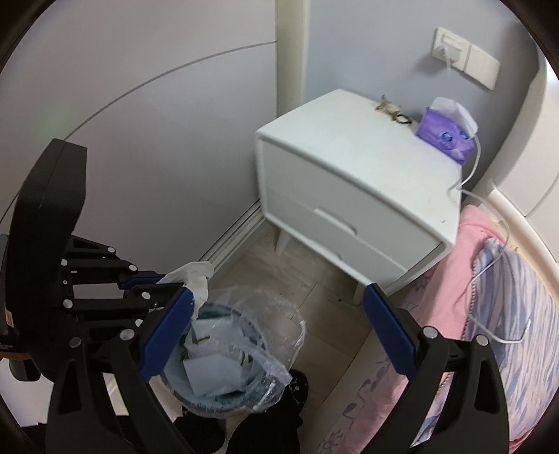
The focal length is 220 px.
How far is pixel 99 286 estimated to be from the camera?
14.21 inches

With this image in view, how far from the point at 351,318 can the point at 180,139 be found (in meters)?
0.75

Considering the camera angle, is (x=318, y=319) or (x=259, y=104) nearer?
(x=259, y=104)

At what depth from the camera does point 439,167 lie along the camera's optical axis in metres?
0.32

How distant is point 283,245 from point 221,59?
59.5 cm

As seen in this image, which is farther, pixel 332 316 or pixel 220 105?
pixel 332 316

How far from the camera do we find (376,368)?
0.34m

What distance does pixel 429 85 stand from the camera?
1.102 feet

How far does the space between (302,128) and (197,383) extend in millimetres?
572

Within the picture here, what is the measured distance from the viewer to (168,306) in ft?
0.28

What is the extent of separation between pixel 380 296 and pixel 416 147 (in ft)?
1.34

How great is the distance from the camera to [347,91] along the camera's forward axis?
496 millimetres

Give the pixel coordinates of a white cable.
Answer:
(487, 268)

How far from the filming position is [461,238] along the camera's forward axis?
11.61 inches

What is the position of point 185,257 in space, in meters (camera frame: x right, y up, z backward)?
(-0.287, -0.083, -0.616)

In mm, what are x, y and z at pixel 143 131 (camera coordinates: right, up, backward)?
(-246, 181, -305)

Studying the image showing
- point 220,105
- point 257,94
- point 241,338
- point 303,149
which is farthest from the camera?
point 257,94

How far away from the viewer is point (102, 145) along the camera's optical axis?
24.7 centimetres

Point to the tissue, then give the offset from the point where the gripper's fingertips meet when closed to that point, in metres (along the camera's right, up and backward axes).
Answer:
[195,276], offset (-0.070, -0.001, -0.039)
